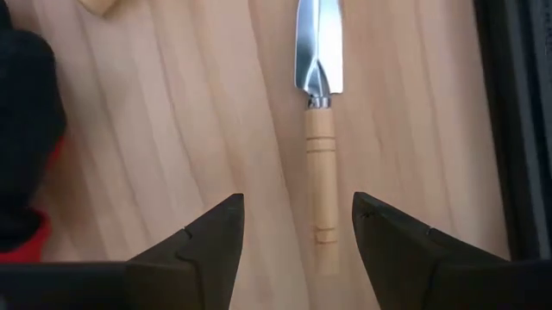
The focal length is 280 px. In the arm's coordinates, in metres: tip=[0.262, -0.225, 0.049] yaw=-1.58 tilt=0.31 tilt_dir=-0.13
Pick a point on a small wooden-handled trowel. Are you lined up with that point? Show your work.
Small wooden-handled trowel: at (318, 129)
Going straight down, the gripper lands at: (287, 182)
Gap right in the image ≈ 0.016 m
Gap up in the image ≈ 0.031 m
Image right, in the arm's axes = (cos(yaw), sin(yaw)) = (cos(-1.58), sin(-1.58)) = (-0.009, -1.000)
Image up, in the arm's axes = (-sin(yaw), cos(yaw)) = (1.000, -0.009)
Move = gap right · image right + gap up · image up = 0.016 · (-0.009, -1.000) + 0.031 · (1.000, -0.009) = (0.031, -0.016) m
Goal = tip + move = (0.262, -0.225) + (0.031, -0.016) = (0.293, -0.241) m
Distance to move = √(0.031² + (-0.016)²) = 0.035 m
Lined up (within 0.02 m)? 0.035 ≥ 0.02, so no
